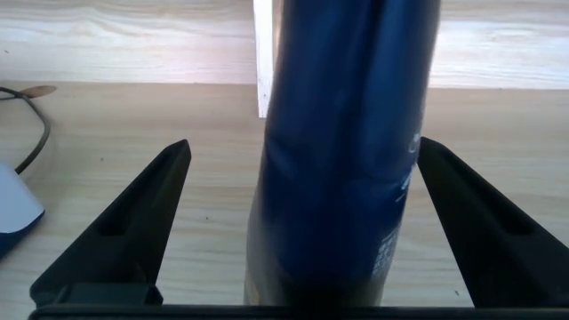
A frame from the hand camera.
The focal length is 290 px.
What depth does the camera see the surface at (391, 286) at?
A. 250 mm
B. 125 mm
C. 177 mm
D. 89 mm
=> C
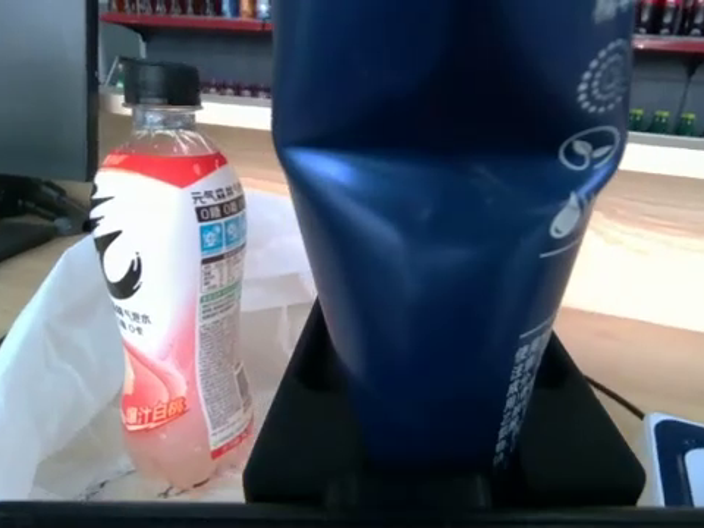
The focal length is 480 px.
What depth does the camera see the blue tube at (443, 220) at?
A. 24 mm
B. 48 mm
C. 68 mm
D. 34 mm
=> B
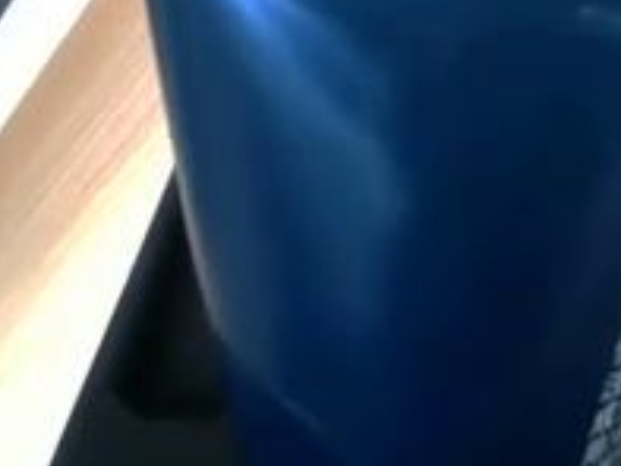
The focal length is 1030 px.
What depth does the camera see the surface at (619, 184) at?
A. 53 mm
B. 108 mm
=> A
